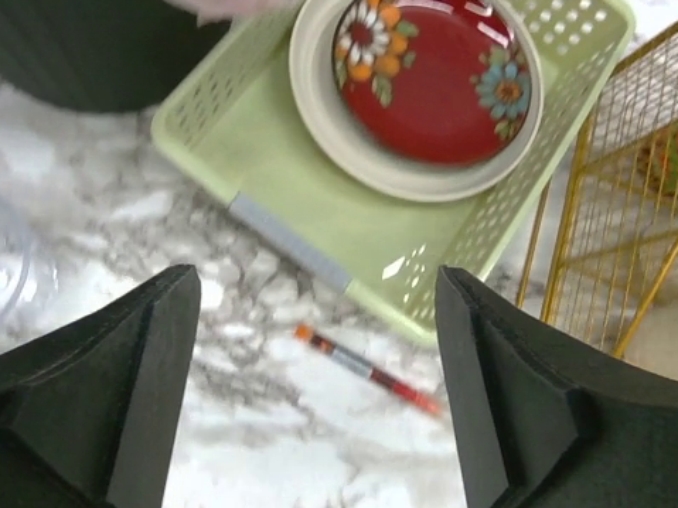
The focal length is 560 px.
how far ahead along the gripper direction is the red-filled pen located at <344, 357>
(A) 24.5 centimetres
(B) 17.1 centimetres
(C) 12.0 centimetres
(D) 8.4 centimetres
(D) 8.4 centimetres

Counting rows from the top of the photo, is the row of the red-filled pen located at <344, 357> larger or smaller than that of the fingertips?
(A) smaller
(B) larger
(B) larger

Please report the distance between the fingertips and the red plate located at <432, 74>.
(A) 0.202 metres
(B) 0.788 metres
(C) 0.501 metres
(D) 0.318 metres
(D) 0.318 metres

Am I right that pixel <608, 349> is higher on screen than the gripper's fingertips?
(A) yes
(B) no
(B) no

